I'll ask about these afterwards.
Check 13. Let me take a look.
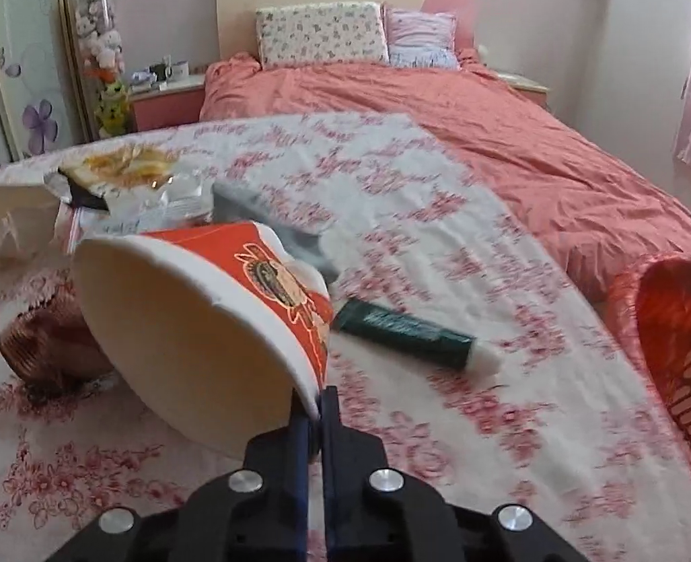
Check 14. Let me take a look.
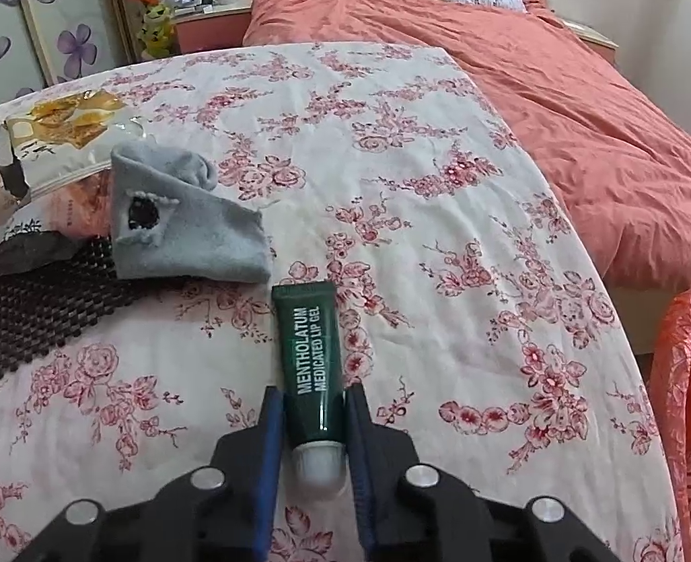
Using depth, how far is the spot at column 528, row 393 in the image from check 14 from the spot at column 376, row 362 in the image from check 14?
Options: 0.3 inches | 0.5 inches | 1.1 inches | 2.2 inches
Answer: 2.2 inches
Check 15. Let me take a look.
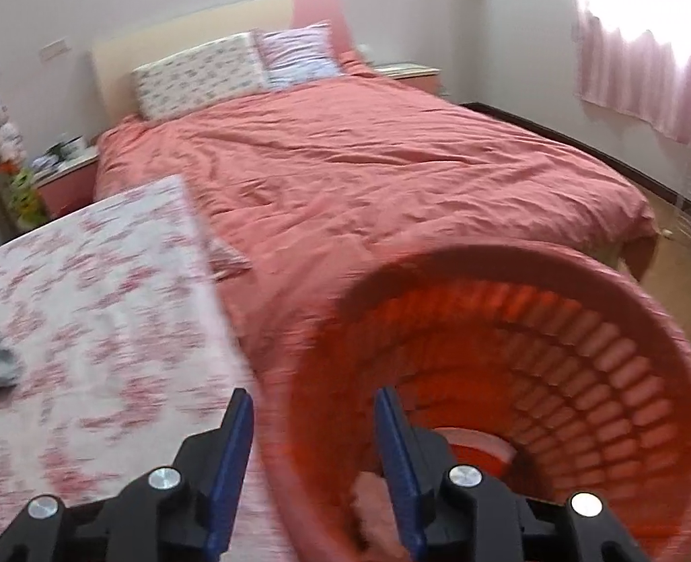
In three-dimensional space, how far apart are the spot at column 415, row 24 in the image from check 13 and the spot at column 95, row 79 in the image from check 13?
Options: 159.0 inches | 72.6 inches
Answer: 72.6 inches
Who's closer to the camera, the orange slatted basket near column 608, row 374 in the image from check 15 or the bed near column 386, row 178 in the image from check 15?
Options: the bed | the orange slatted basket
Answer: the orange slatted basket
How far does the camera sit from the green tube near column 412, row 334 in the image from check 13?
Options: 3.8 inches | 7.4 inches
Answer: 7.4 inches
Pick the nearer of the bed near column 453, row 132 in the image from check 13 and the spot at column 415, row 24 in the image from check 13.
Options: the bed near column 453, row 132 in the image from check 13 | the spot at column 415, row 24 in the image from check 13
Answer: the bed near column 453, row 132 in the image from check 13
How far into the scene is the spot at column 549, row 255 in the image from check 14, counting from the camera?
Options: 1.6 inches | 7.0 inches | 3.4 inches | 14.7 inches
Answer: 7.0 inches
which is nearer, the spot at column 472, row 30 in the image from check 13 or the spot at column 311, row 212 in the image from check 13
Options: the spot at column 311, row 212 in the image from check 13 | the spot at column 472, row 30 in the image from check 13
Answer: the spot at column 311, row 212 in the image from check 13
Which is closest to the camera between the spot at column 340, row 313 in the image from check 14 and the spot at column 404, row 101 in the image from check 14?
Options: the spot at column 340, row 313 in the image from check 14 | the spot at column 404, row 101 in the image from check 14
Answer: the spot at column 340, row 313 in the image from check 14
